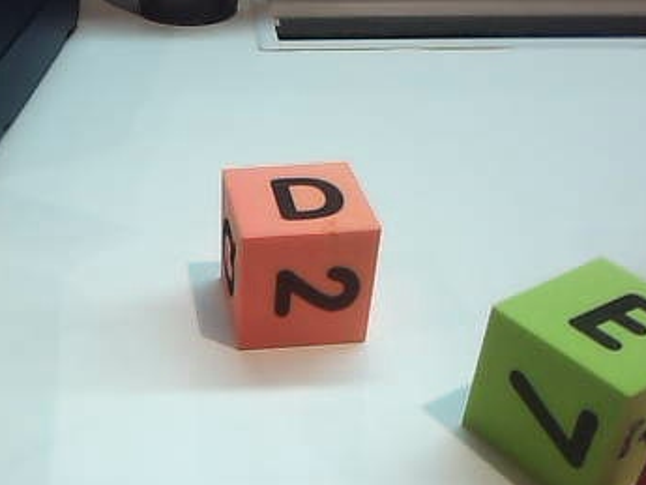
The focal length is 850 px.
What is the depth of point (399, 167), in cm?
44.1
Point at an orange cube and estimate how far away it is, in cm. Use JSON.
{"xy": [300, 253], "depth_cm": 29.8}
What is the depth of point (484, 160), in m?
0.45
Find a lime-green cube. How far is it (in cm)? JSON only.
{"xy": [596, 379], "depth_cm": 23.6}
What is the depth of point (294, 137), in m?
0.47
